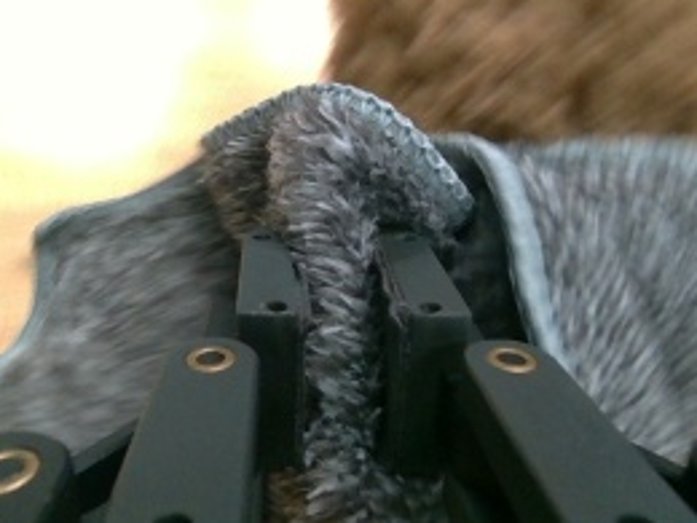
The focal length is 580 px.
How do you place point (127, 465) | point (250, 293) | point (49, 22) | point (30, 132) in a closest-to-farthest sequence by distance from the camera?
point (127, 465)
point (250, 293)
point (30, 132)
point (49, 22)

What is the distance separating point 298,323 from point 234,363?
1.3cm

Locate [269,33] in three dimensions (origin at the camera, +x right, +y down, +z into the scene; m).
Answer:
(-0.037, -0.105, 0.271)

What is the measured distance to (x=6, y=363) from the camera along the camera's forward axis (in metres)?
0.124

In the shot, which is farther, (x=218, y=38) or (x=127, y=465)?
(x=218, y=38)

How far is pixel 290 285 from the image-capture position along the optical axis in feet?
0.292

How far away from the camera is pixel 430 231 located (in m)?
0.112

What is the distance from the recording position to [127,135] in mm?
195

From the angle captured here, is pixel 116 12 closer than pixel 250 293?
No

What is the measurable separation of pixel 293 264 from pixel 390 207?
0.076 ft

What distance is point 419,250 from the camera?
0.335 feet

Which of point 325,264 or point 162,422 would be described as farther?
point 325,264

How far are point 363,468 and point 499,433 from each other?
0.095ft

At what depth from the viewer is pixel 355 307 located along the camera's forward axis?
0.096m

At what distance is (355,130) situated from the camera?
0.346 ft

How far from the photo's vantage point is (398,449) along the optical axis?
86 millimetres

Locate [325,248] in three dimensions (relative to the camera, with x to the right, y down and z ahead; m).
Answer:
(-0.004, -0.002, 0.100)

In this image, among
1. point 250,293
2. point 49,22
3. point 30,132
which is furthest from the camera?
point 49,22

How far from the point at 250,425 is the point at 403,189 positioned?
0.059 meters

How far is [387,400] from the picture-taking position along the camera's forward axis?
0.089 m

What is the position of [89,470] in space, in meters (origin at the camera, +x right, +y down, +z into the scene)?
(-0.031, 0.025, 0.066)

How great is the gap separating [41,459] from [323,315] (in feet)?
0.158

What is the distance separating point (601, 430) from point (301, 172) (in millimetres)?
62
